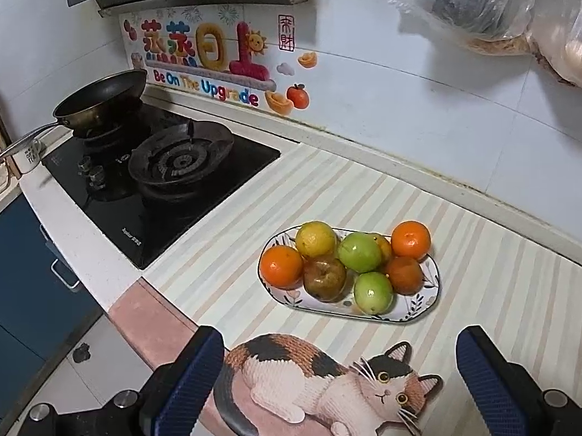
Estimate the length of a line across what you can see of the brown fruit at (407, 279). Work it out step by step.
True span: about 6.1 cm
Edge pixels: (395, 257), (415, 292)
Apparent span = sqrt((415 - 395)^2 + (292 - 257)^2) = 40 px
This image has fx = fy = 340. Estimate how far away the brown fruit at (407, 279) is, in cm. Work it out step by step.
Depth = focal length * true span / apparent span = 340 * 6.1 / 40 = 51.9 cm
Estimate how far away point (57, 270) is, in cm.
59.5
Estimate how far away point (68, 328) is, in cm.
106.6
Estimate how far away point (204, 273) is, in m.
0.524
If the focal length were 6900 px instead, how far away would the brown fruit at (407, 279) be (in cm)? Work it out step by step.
Depth = focal length * true span / apparent span = 6900 * 6.1 / 40 = 1052.2 cm
